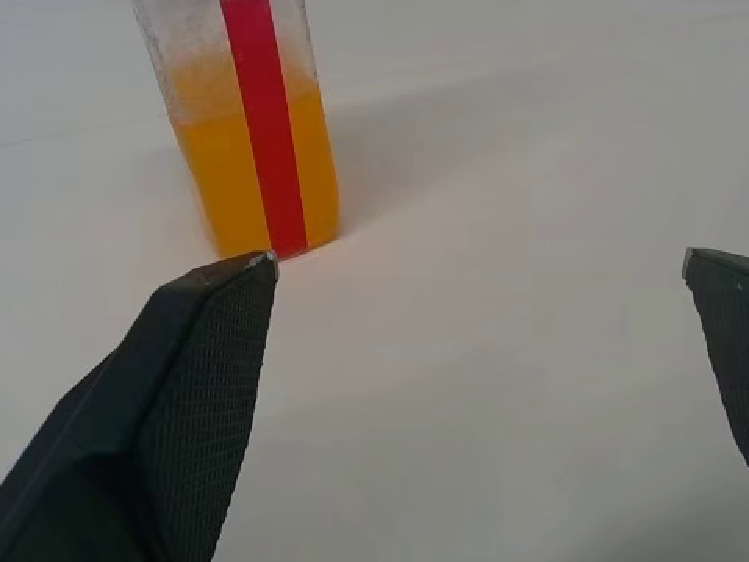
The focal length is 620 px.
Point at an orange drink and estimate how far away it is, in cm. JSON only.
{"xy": [252, 160], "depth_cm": 18.9}
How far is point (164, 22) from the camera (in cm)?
16.5
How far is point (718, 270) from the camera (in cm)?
9.2
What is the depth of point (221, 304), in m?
0.078
